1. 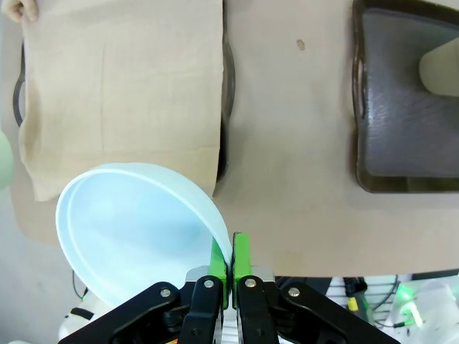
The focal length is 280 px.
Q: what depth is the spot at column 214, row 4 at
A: around 33.7 cm
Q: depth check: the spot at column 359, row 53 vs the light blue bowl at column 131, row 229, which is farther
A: the spot at column 359, row 53
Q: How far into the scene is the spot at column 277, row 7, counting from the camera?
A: around 34.4 cm
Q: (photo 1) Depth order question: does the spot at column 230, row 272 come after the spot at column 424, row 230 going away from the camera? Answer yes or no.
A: no
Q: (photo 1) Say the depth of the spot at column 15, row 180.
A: around 48.9 cm
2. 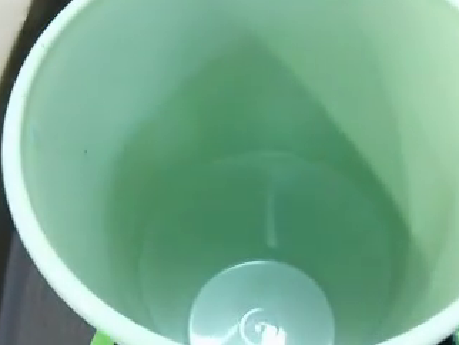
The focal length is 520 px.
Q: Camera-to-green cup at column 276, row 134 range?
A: around 14.2 cm
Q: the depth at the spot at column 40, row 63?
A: around 8.4 cm
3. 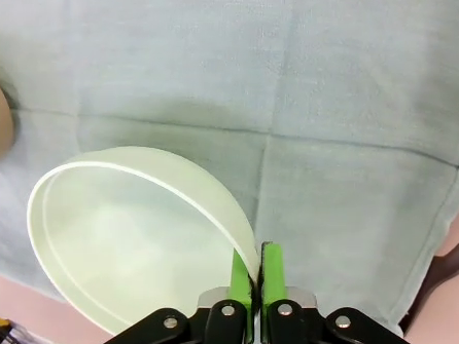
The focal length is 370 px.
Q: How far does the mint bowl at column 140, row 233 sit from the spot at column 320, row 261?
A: around 10.3 cm
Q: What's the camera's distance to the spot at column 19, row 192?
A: around 24.8 cm
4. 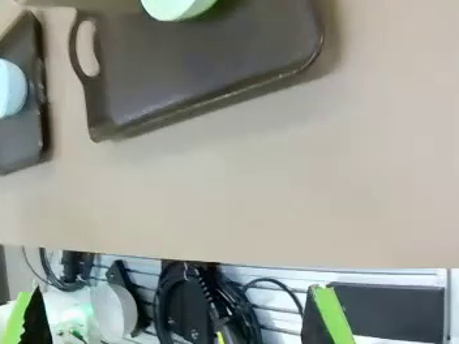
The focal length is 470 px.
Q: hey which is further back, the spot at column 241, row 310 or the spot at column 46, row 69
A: the spot at column 46, row 69
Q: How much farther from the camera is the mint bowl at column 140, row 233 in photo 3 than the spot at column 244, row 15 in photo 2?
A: 7.2 cm
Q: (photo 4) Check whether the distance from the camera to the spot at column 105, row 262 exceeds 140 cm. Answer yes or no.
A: no
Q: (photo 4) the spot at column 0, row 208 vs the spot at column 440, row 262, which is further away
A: the spot at column 0, row 208
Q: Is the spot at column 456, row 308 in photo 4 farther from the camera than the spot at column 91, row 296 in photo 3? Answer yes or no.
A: yes
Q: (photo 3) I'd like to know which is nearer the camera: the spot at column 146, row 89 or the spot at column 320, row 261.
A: the spot at column 146, row 89
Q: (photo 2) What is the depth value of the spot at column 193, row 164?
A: around 14.4 cm
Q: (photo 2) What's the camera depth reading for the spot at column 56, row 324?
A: around 21.8 cm
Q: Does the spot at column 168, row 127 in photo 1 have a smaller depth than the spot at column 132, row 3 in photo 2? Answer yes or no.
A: no
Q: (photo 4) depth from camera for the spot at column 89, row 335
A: around 100.8 cm
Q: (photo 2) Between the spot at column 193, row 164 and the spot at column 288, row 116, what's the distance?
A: around 3.0 cm
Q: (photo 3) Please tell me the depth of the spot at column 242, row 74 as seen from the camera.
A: around 16.3 cm
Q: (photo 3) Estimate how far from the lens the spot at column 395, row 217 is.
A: around 18.2 cm
